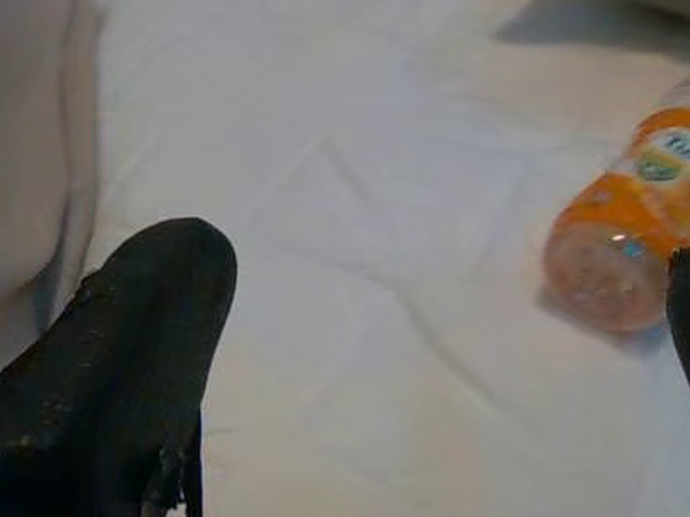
farther from camera (the spot at x=282, y=175 vs the bottle at x=653, y=211)	spot at x=282, y=175
nearer the camera, the spot at x=378, y=221 or the spot at x=217, y=117	spot at x=378, y=221
camera-to-spot at x=278, y=68 distance (centimeters)	47.6
dist the spot at x=446, y=460 to the bottle at x=653, y=211 (centimeters)	12.4
the spot at x=407, y=155 depth estimate (centimeters)	38.9
the spot at x=378, y=221 to the spot at x=538, y=514 dist (centimeters)	16.2
